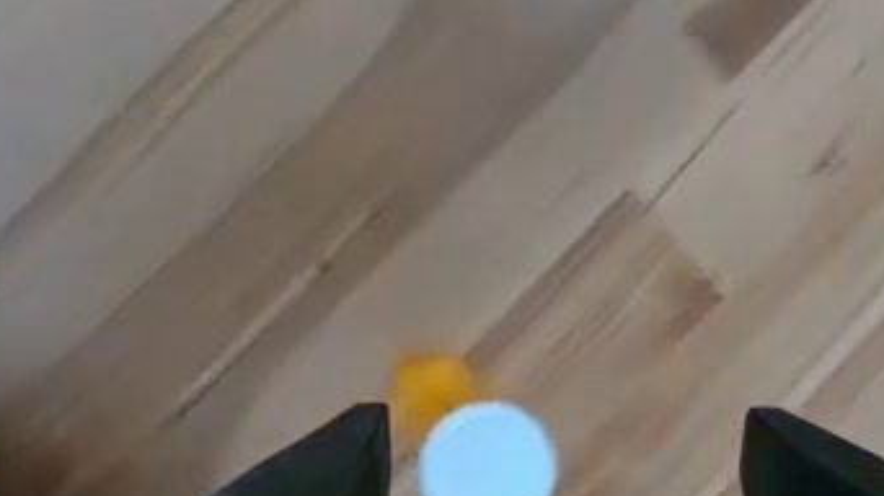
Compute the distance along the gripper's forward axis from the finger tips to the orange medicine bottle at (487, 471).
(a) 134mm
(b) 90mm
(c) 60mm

(c)

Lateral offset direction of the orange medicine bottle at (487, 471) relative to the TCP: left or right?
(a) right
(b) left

(b)

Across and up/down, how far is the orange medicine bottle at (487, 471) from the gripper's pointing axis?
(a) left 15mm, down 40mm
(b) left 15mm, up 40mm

(a)

